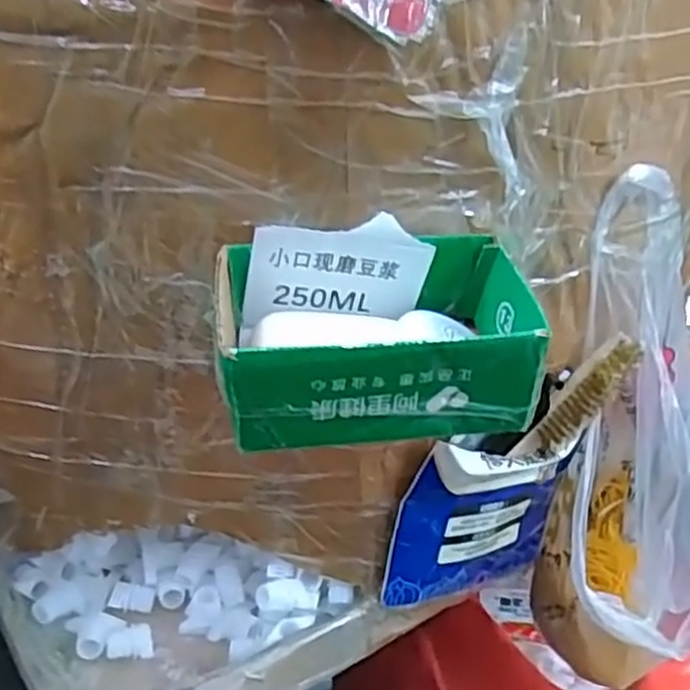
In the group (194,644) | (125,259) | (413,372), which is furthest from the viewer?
(194,644)

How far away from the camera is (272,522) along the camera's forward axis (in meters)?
0.509

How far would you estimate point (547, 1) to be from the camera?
0.386 m

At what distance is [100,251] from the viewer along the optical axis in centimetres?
42.1

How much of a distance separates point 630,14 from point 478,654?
1.907ft

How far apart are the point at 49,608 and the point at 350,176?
0.382 m

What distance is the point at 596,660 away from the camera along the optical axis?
53.4 cm

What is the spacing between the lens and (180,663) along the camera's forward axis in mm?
524

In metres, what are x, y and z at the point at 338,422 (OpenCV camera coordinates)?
(-0.003, 0.036, 0.357)

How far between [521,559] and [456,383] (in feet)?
0.938

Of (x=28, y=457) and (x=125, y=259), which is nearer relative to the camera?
(x=125, y=259)

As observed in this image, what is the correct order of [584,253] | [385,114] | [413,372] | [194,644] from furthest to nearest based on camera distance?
[194,644], [584,253], [385,114], [413,372]

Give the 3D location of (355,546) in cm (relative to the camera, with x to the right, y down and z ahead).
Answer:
(0.7, 13.7, 51.8)

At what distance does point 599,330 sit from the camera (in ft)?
1.705

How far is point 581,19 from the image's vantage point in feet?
1.315

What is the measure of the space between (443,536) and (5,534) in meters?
0.304

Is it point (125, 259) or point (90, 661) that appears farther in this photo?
point (90, 661)

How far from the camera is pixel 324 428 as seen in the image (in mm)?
359

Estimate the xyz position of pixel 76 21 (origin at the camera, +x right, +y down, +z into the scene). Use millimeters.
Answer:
(-129, -156, 365)

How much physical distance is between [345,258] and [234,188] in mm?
68

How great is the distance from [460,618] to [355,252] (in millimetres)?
509

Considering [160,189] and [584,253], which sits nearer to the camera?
[160,189]

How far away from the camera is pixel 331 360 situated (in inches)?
13.22
